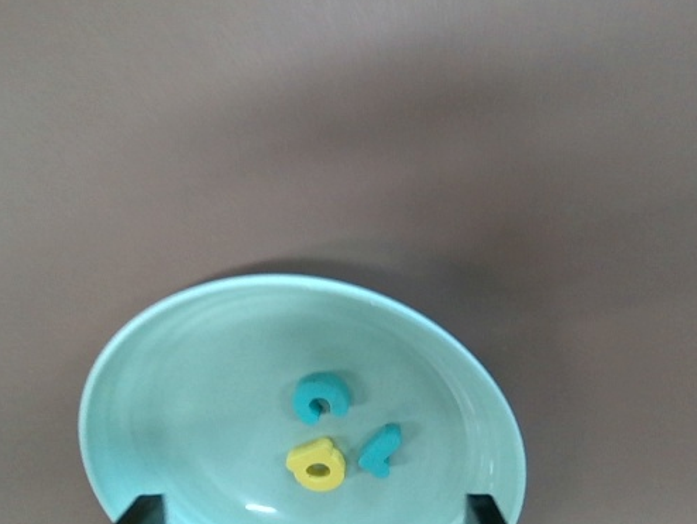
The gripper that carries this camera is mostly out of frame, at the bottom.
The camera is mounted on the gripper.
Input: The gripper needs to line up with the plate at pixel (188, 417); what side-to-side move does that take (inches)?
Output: Looks like 2.6 in left.
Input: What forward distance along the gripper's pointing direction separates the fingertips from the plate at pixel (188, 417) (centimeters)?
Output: Still 9.2 cm.
